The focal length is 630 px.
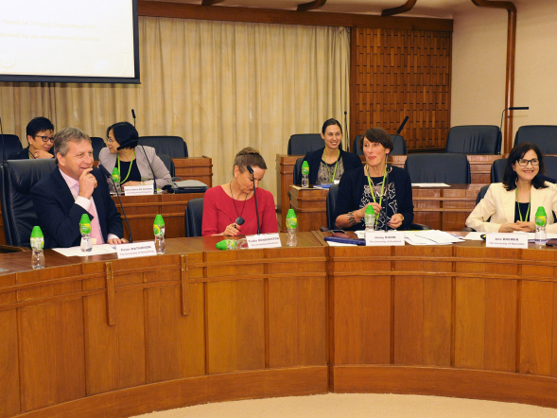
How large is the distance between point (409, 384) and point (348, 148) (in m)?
6.46

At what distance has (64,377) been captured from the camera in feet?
8.29

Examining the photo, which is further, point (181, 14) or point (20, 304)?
point (181, 14)

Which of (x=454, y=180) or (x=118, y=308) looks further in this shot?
(x=454, y=180)

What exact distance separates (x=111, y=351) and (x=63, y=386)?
0.74 ft

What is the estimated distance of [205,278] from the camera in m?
2.80

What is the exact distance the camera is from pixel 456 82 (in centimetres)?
922

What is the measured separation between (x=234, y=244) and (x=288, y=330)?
0.47 m

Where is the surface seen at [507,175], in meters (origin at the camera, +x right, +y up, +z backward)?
(1.31, 0.19, -3.58)

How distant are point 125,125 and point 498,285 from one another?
3.13 metres

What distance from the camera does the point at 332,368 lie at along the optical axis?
294 centimetres

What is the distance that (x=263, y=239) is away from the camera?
290 centimetres

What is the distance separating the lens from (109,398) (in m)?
2.64

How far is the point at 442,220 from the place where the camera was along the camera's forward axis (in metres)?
4.70

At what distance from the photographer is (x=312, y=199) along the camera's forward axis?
4.88m

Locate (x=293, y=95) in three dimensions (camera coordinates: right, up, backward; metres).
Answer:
(0.21, 1.57, -8.77)

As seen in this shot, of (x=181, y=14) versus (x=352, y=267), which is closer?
(x=352, y=267)

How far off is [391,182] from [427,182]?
55.1 inches

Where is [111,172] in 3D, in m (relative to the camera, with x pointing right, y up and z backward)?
(-1.30, 0.28, -4.90)

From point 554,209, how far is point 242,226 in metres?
1.74

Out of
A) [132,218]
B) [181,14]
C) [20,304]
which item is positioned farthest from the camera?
[181,14]

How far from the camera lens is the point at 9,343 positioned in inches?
93.6

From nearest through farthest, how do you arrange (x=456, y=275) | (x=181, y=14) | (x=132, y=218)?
(x=456, y=275) → (x=132, y=218) → (x=181, y=14)
